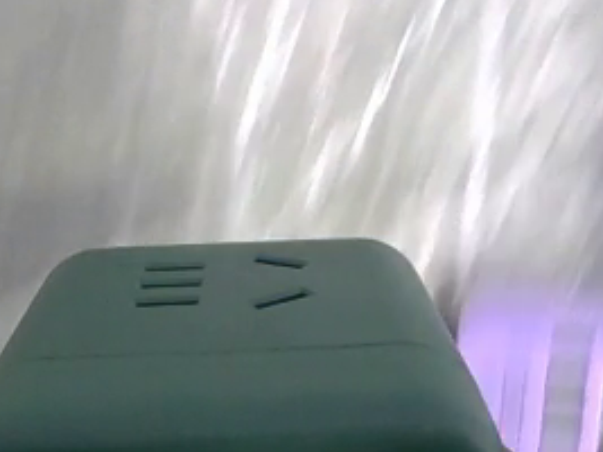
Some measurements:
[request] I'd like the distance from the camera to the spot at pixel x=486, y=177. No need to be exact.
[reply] roughly 33 centimetres
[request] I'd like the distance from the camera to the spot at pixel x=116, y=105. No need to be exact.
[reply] roughly 22 centimetres
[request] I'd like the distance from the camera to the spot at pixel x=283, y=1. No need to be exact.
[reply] roughly 25 centimetres
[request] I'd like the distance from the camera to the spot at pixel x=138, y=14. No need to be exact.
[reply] roughly 22 centimetres
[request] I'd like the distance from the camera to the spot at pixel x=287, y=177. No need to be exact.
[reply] roughly 26 centimetres
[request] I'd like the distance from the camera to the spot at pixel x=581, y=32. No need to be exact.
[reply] roughly 36 centimetres
